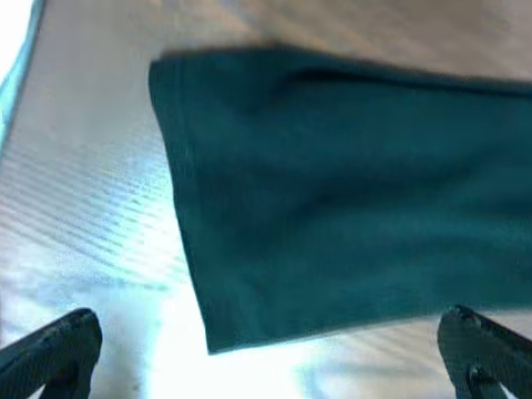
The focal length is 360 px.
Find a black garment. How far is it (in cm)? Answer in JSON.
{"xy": [395, 193], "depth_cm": 24.1}
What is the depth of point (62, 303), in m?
0.264
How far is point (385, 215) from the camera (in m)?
0.242
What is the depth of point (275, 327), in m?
0.271
